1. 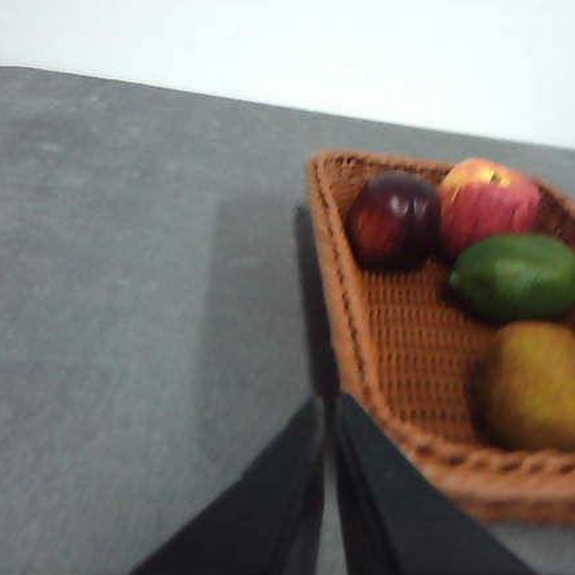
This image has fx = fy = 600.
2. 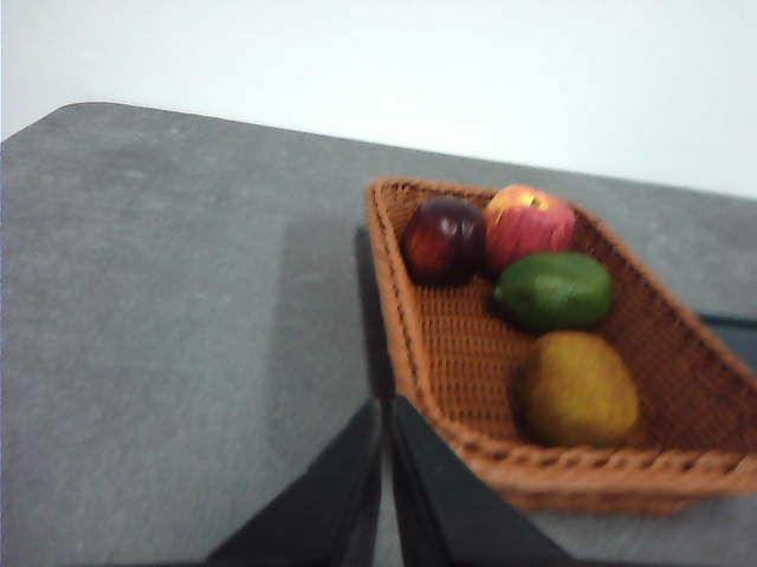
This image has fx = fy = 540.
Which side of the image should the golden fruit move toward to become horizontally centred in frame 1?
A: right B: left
B
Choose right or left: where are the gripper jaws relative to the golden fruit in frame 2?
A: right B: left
B
